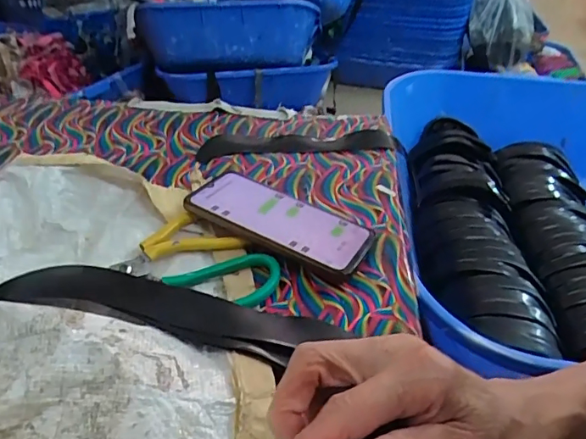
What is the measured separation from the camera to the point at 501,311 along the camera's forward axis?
22.35 inches

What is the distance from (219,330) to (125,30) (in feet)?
5.209

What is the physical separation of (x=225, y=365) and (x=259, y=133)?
33.1 cm

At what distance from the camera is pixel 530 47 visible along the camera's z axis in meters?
2.397

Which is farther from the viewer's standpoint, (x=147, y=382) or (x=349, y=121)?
(x=349, y=121)

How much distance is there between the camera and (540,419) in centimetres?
24.7

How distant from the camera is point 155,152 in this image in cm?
55.5

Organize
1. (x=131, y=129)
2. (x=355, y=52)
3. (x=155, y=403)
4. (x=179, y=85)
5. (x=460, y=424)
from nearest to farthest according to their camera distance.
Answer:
(x=460, y=424), (x=155, y=403), (x=131, y=129), (x=179, y=85), (x=355, y=52)

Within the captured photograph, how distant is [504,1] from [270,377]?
256.3 centimetres

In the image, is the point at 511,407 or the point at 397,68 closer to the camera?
the point at 511,407

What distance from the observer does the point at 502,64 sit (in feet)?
7.507

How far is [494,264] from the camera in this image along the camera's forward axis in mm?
636

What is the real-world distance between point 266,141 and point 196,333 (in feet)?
0.966

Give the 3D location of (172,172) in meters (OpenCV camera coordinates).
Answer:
(-0.128, -0.050, 0.531)

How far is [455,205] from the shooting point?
0.713 meters

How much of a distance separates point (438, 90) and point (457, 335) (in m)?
0.587

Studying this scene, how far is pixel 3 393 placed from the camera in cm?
28.5

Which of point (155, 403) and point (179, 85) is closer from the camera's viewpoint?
point (155, 403)

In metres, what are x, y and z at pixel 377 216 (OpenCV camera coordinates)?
(0.081, -0.003, 0.476)

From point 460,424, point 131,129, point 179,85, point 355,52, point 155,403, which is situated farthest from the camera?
point 355,52

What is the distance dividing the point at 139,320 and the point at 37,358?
7.1cm

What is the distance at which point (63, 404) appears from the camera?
290 mm

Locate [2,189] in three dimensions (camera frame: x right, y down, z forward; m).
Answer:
(-0.250, -0.026, 0.432)
